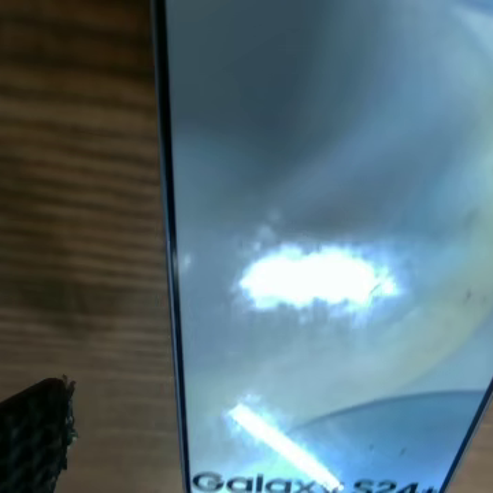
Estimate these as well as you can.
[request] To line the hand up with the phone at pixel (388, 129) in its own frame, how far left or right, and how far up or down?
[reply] Right: 1.8 centimetres, up: 5.7 centimetres
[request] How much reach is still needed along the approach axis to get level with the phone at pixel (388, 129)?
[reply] Approx. 0.6 centimetres
